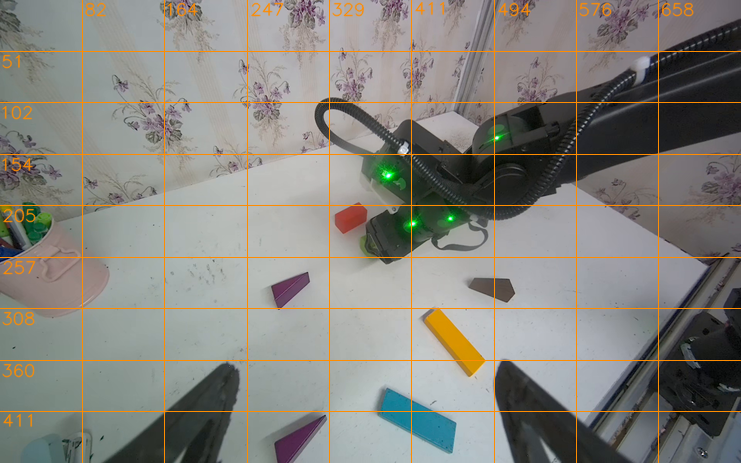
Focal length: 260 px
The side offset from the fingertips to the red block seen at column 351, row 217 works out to 2.8 cm to the left.
